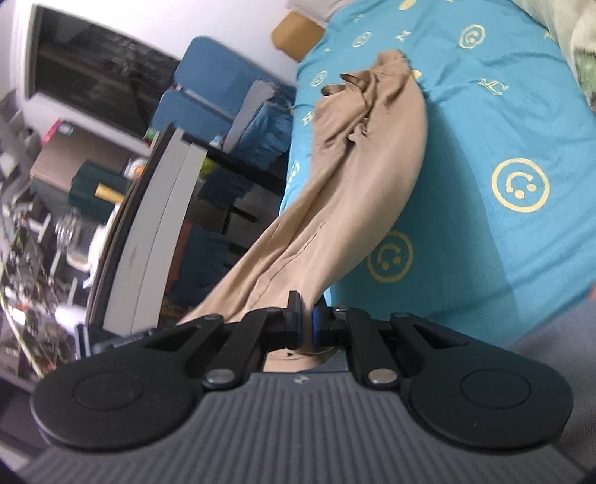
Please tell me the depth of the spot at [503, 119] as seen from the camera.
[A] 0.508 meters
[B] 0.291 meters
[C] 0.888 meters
B

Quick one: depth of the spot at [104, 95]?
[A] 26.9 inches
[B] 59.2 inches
B

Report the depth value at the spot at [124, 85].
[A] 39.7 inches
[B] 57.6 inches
B

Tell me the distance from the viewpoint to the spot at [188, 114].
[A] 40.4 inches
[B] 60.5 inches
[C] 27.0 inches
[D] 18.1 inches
B

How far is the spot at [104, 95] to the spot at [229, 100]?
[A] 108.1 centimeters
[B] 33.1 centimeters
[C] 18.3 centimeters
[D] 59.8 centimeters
A

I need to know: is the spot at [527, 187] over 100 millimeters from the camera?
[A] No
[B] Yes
B

